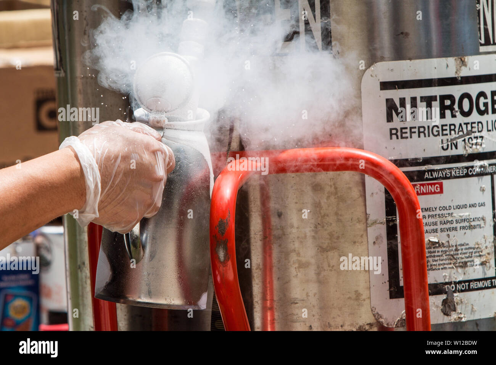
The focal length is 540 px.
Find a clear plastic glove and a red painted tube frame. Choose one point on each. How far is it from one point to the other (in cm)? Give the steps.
Clear plastic glove: at (121, 173), depth ≈ 47.5 cm
Red painted tube frame: at (318, 165), depth ≈ 50.5 cm
Gap across the image ≈ 17.8 cm
Depth gap = 50.5 − 47.5 = 3.0 cm
Total distance = √(gap across the image² + depth gap²) = √(17.8² + 3.0²) = 18.1 cm
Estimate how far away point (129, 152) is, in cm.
47.4
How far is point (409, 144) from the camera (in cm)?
52.6
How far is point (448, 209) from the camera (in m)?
0.534
